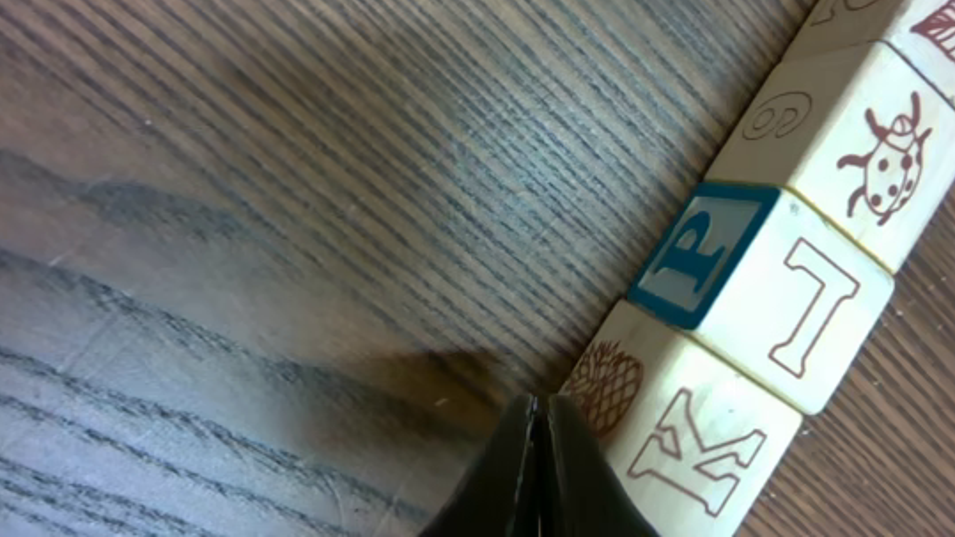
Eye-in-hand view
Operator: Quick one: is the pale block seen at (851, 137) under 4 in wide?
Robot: yes
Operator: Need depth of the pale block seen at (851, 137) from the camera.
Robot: 0.097 m.
